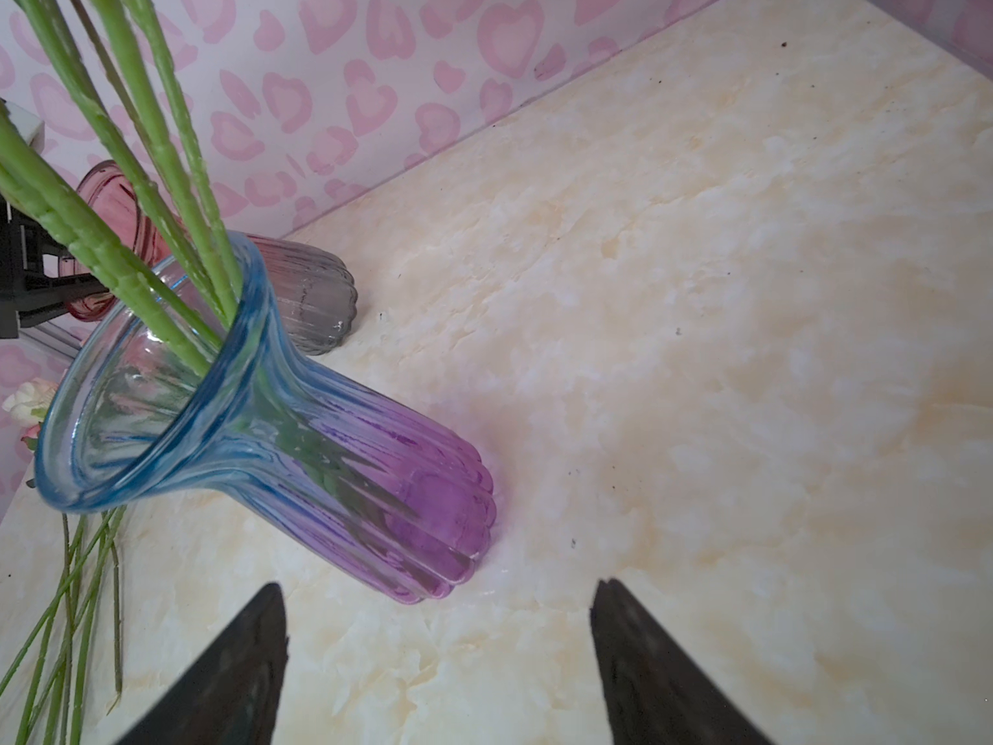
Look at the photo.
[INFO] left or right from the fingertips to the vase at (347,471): left
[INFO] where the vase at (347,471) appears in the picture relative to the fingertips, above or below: above
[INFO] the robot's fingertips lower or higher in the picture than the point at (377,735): higher
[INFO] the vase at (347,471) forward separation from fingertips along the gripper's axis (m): 0.09
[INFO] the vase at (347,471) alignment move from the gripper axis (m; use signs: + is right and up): [-0.04, -0.04]
